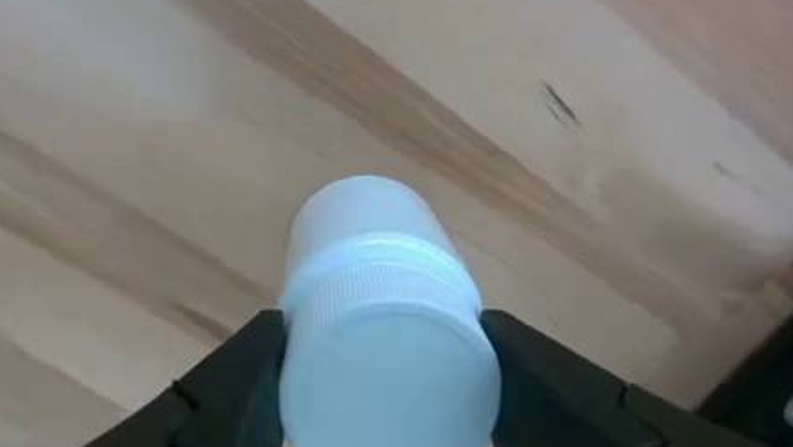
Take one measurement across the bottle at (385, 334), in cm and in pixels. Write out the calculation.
Real size ≈ 3.1 cm
Edge pixels: (287, 334), (485, 334)
Size in the image = 485 - 287 = 198 px
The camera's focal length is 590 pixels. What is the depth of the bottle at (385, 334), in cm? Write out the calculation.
Depth = focal length × real size / size in the image = 590 × 3.1 / 198 = 9.2 cm
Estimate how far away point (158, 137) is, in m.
0.158
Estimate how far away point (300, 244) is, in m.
0.125
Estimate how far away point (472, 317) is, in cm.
9.3
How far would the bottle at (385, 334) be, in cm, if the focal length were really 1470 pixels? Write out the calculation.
Depth = focal length × real size / size in the image = 1470 × 3.1 / 198 = 23.0 cm
